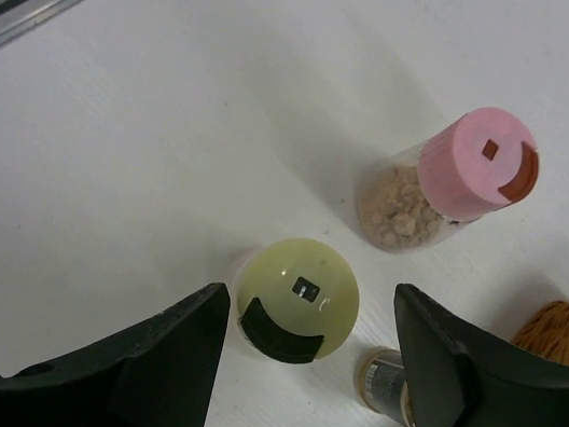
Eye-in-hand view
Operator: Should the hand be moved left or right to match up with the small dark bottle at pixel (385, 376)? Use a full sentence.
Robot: To center on the small dark bottle at pixel (385, 376), the arm must translate right.
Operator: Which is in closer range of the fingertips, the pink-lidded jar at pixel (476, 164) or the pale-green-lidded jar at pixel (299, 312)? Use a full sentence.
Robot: Relative to the fingertips, the closer of the pink-lidded jar at pixel (476, 164) and the pale-green-lidded jar at pixel (299, 312) is the pale-green-lidded jar.
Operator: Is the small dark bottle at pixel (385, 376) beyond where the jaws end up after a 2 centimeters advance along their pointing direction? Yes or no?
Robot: no
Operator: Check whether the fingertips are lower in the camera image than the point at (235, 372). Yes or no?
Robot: No.
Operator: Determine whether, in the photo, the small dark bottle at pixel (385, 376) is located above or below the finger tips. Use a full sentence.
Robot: In the photo, the small dark bottle at pixel (385, 376) is below the finger tips.
